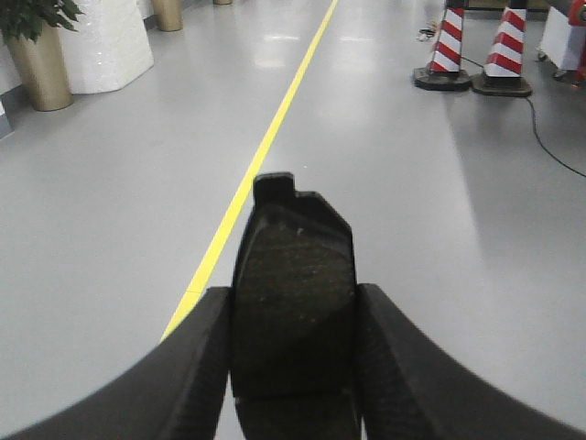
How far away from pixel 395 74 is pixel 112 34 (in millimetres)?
1979

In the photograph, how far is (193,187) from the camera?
2086mm

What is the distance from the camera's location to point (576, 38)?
2985 millimetres

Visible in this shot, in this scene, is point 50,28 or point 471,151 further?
point 50,28

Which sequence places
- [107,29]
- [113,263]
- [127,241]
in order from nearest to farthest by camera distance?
1. [113,263]
2. [127,241]
3. [107,29]

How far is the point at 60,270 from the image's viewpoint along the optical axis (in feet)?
5.36

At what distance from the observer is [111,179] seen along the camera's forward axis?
7.089ft

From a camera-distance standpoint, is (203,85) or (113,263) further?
(203,85)

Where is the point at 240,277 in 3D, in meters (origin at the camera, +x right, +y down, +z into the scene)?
(-0.013, 0.019, 0.117)

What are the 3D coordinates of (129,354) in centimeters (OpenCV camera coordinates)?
(-47.1, 43.4, 132.4)

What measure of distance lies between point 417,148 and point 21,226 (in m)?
1.89

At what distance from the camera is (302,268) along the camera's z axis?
11.6cm

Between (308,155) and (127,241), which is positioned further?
(308,155)

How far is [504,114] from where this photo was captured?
275.0 centimetres

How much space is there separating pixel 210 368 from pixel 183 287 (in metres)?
1.51

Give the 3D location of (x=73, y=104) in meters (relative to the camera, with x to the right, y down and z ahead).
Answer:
(-1.407, -0.649, 2.946)

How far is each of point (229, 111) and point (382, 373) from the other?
2825mm

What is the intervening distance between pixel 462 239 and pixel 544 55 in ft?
8.47

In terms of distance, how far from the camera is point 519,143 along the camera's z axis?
7.975 ft

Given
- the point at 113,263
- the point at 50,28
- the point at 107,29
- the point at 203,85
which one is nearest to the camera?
the point at 113,263

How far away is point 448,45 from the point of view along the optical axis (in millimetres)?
3004

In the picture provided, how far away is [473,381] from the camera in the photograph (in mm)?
80

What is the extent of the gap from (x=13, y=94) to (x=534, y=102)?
129.58 inches
